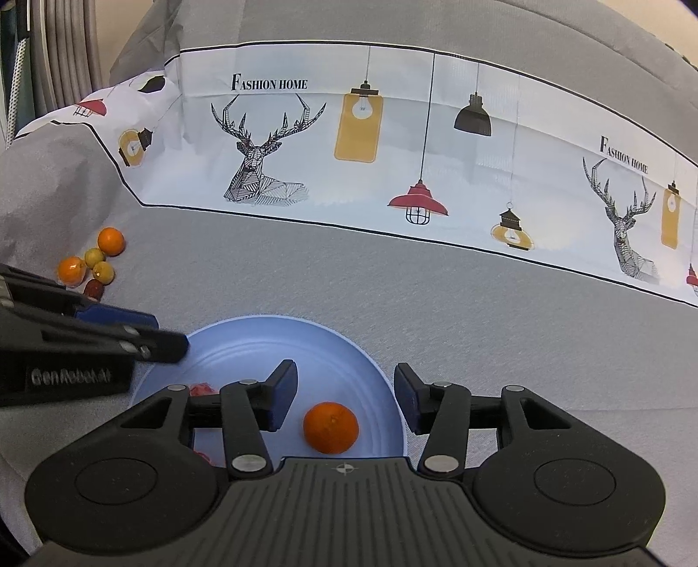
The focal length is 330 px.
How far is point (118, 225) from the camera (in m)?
0.38
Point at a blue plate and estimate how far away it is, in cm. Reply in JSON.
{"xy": [384, 380], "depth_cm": 22.9}
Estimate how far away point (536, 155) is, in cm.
40.6
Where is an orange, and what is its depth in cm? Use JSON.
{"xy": [330, 428], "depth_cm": 19.8}
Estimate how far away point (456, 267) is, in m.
0.36
